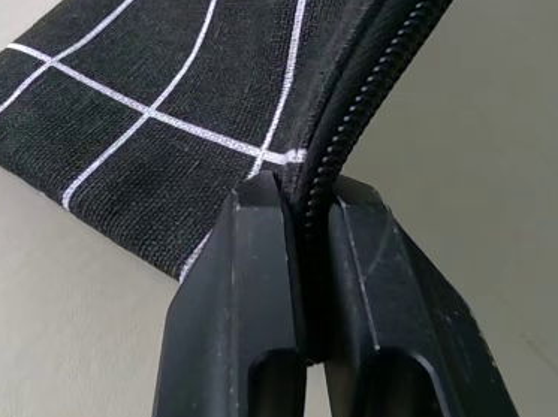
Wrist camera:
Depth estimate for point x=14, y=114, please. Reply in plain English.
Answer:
Point x=14, y=114 is at a depth of 14.5 cm.
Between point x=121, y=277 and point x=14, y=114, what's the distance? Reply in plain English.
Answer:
Straight-line distance, point x=121, y=277 to point x=14, y=114: 5.5 cm.
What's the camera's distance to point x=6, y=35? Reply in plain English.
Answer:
In camera coordinates, point x=6, y=35 has a depth of 15.8 cm.
